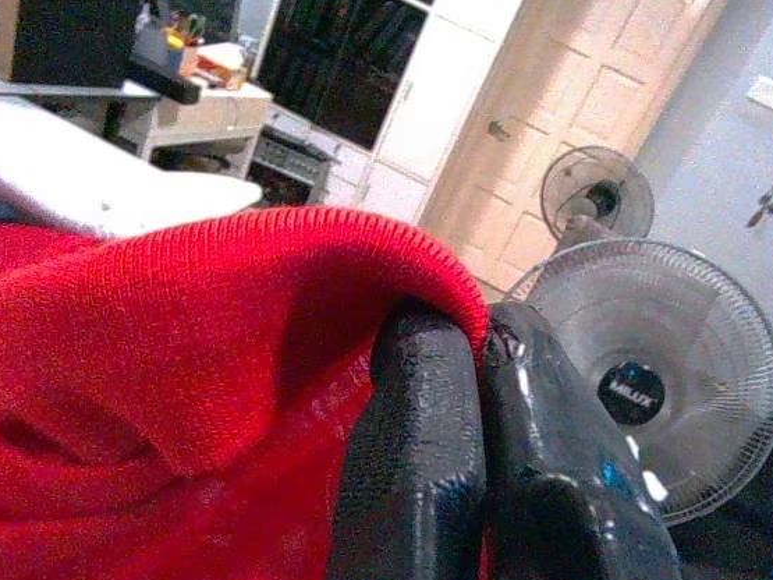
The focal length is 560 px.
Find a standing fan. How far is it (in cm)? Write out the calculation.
Pixel: (666, 363)
Edges: (604, 242), (750, 478)
Size in pixels = sqrt((750 - 604)**2 + (478 - 242)**2) = 278 px
True size ~ 37.2 cm
Depth = focal length * true size / size in pixels = 560 * 37.2 / 278 = 74.9 cm
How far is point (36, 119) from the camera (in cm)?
83.2
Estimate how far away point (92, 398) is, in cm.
8.8
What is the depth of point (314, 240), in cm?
7.6
